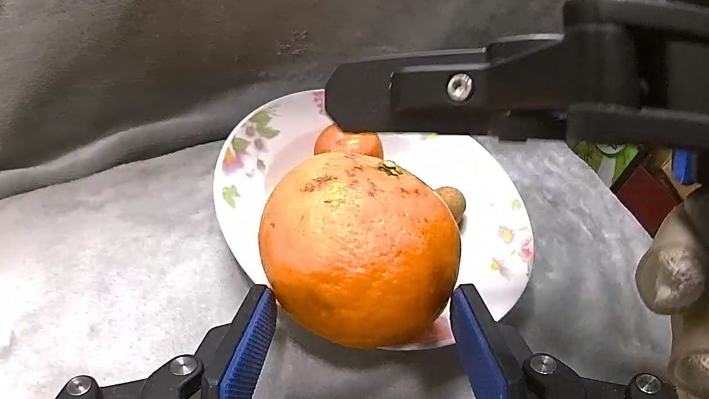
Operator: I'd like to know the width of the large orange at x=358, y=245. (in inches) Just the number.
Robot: 2.4
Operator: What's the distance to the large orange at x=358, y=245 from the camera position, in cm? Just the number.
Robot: 9.7
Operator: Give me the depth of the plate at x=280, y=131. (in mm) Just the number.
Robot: 216
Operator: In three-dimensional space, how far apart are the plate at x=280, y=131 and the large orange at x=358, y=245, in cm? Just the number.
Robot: 13.7
